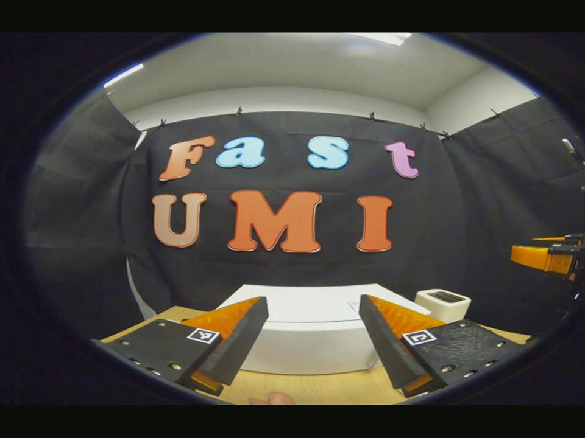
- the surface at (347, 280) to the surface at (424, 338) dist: 74.0 centimeters
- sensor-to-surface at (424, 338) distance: 6.5 centimeters
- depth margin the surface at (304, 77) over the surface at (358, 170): 37.5 centimeters
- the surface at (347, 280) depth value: 75.2 centimeters
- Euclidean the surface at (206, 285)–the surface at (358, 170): 90.5 centimeters
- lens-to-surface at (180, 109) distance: 120.7 centimeters
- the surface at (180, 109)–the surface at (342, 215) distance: 162.9 centimeters
